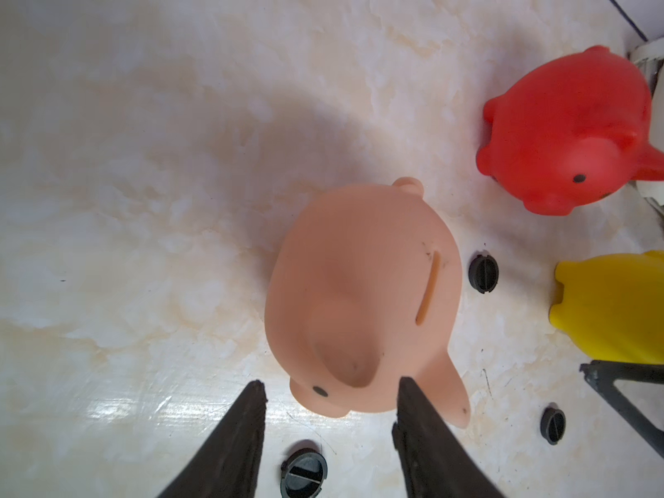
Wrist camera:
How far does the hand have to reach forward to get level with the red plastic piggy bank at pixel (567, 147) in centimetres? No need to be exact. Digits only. 14
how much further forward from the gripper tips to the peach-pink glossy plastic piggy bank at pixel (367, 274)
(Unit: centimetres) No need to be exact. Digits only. 3
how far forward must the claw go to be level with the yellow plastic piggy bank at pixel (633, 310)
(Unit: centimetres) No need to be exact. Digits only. 14
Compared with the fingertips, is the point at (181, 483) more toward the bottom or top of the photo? bottom
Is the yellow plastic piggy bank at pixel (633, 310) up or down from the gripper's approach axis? down
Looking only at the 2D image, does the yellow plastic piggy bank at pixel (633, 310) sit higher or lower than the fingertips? higher
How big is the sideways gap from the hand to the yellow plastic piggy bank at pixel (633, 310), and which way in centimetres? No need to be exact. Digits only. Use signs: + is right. 28
